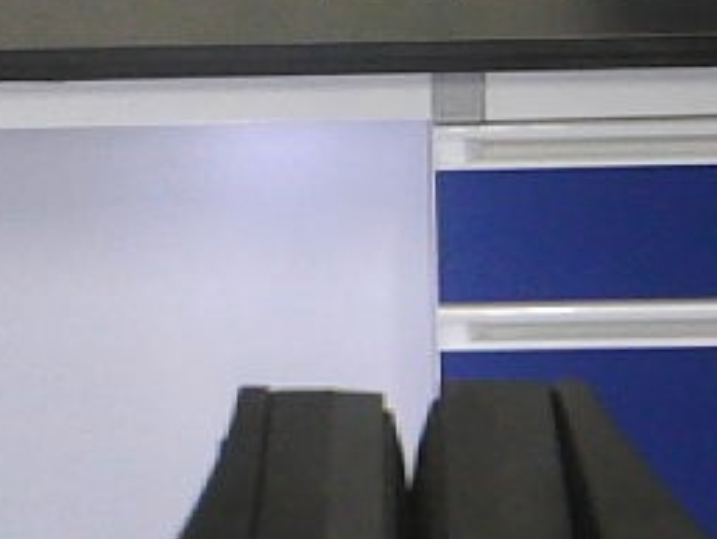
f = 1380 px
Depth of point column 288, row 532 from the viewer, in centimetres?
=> I'd say 9.4 centimetres.
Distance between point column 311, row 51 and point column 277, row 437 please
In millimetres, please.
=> About 855 millimetres apart.
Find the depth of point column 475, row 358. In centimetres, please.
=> Maybe 105.3 centimetres.
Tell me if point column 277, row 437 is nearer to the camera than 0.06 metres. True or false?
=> False
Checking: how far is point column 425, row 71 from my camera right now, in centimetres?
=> Depth: 94.8 centimetres.
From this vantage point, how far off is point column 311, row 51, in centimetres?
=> 94.4 centimetres, roughly.
